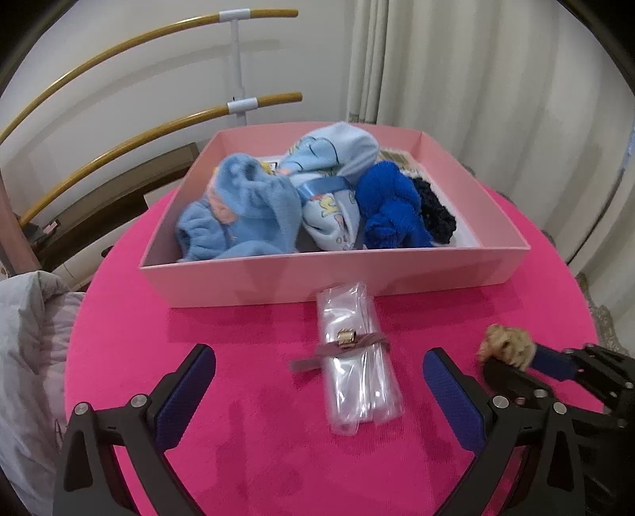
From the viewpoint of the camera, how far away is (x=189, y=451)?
103 millimetres

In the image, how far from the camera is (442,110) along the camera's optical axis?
87.5 cm

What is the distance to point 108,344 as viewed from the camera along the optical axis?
0.455 feet

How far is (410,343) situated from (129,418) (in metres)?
0.152

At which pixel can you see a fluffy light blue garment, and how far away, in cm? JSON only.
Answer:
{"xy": [239, 213], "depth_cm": 14.2}

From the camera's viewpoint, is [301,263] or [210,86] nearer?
[301,263]

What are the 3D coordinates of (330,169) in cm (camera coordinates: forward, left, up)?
(17.0, -0.9, 8.0)

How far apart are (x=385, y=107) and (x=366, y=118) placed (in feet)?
0.575

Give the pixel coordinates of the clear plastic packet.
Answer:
[359, 358]

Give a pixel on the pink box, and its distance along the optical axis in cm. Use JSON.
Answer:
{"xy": [337, 273], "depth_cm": 14.3}

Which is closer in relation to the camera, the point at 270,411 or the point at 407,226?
the point at 270,411

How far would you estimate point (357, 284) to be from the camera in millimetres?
145

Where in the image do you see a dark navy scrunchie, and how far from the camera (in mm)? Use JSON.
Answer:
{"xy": [436, 217], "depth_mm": 186}

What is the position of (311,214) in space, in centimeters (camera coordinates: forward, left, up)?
(15.1, 0.4, 4.0)

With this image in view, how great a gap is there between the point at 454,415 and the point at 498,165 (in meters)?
1.061

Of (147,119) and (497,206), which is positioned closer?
(497,206)

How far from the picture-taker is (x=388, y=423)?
0.390 feet

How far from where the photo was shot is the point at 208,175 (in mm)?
237

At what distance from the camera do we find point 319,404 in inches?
4.97

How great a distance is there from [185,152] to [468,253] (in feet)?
4.404

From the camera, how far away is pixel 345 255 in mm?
130
